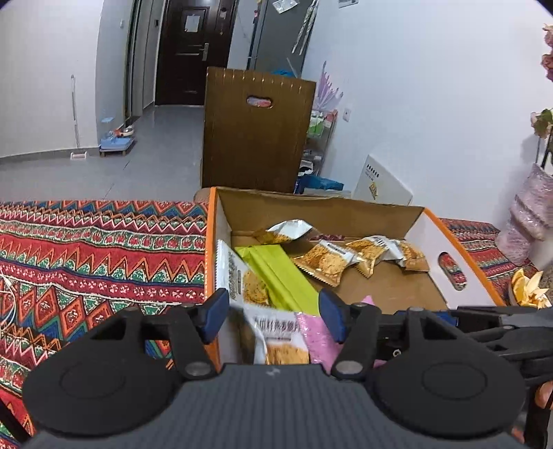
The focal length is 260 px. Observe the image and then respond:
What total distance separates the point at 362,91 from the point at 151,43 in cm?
337.0

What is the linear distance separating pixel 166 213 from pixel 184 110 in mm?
3876

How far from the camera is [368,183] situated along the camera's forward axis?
1.281m

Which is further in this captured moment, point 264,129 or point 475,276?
point 264,129

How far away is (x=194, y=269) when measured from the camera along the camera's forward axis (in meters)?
0.272

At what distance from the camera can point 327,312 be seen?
0.403 ft

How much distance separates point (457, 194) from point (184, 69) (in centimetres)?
418.3

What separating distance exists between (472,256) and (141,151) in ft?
8.353

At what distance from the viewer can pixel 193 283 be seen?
0.257 meters

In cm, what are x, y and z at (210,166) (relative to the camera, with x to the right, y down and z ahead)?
(-22.9, -22.7, 88.4)

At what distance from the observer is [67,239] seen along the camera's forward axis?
256mm

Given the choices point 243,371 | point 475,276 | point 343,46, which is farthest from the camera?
point 343,46

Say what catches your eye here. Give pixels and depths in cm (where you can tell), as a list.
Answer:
- oat crisp packet (277, 337): 18.7 cm
- pink vase (529, 218)
- cardboard box (449, 238): 30.9 cm
- lime green bar (277, 273): 26.0 cm
- brown wooden panel (256, 128): 84.9 cm
- red zigzag-patterned tablecloth (97, 249): 26.2 cm

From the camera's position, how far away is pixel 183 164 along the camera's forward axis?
6.700ft

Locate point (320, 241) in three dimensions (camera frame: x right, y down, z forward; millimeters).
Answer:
(57, 14, 315)

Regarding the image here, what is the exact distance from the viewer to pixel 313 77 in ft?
6.646

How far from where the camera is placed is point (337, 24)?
4.980 feet

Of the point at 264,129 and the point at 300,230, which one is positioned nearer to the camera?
the point at 300,230
